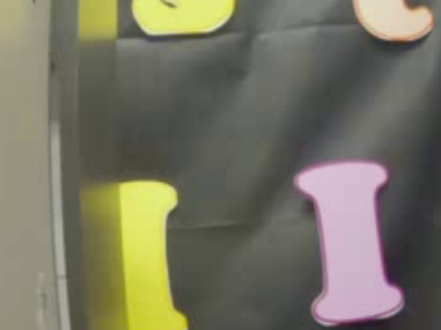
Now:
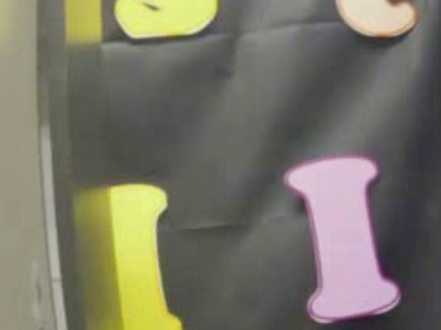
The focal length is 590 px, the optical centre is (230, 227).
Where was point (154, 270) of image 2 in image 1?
[160, 266]
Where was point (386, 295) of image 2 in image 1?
[391, 301]
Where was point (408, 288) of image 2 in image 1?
[413, 294]
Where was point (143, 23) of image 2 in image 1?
[159, 19]
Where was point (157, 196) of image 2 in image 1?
[167, 193]
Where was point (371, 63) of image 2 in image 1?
[387, 67]
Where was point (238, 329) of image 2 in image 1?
[243, 328]
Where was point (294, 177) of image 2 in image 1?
[304, 180]
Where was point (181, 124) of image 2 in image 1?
[194, 122]
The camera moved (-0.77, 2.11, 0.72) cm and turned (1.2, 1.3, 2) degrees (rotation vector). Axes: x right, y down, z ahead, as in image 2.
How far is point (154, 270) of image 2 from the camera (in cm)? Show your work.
Same point in image 1: (160, 266)
Lens distortion: too large to triangulate
Depth ≈ 102.0 cm
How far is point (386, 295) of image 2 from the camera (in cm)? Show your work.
Same point in image 1: (391, 301)
Lens distortion: too large to triangulate
Depth ≈ 97.8 cm
